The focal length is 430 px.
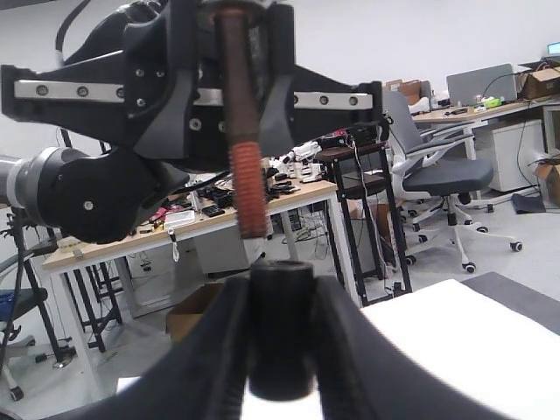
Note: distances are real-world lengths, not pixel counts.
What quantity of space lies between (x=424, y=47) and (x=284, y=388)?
186.09 inches

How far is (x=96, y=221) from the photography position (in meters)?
0.28

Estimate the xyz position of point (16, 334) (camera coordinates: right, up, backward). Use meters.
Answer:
(-1.485, -0.817, -2.428)

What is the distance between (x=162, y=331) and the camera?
2.50m

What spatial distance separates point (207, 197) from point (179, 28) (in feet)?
6.54

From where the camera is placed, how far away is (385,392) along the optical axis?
0.219 ft

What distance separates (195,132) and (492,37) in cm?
501.5

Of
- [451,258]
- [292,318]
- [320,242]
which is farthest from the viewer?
[320,242]

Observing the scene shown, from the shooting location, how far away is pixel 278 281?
10.9cm

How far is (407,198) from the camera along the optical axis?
2.58 metres

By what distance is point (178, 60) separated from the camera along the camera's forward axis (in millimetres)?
141

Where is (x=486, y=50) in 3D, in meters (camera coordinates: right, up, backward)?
(2.122, 1.429, -4.450)

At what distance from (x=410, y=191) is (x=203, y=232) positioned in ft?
4.53

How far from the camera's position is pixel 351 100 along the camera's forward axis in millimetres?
212

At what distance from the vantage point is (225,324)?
0.295 ft

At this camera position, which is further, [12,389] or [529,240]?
[529,240]

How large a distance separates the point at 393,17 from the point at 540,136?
1797mm

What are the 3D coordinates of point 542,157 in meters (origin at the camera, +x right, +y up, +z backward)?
(2.038, 0.251, -3.373)

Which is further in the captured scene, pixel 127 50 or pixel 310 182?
pixel 310 182

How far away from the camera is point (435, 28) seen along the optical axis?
434.0 centimetres

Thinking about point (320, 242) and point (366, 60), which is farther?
point (366, 60)

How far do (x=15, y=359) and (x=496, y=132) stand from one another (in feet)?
11.80

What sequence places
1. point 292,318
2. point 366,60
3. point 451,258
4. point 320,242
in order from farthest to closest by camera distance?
1. point 366,60
2. point 320,242
3. point 451,258
4. point 292,318
